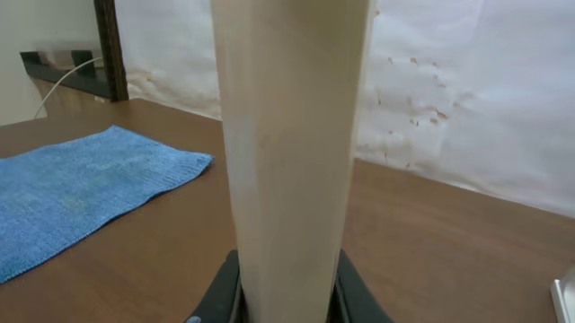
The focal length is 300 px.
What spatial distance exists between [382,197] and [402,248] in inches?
4.17

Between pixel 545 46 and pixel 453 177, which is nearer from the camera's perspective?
pixel 545 46

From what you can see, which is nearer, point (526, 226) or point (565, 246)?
point (565, 246)

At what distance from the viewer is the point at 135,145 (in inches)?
22.04

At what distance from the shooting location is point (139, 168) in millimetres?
482

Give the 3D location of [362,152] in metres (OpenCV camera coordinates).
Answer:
(0.142, -0.019, 0.546)

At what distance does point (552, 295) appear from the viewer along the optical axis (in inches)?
11.35

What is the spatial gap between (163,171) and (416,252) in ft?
1.257

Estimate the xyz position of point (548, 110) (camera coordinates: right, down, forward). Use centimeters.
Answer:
(35.1, -7.0, 38.9)

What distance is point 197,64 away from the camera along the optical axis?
69.1 centimetres

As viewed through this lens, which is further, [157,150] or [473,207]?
[157,150]

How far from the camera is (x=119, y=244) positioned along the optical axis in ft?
1.083

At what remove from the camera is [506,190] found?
0.443 metres

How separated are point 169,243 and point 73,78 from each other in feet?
3.438

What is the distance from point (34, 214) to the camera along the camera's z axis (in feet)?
1.194

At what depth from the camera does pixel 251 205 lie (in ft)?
0.200

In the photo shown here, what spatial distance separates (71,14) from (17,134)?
1132 millimetres
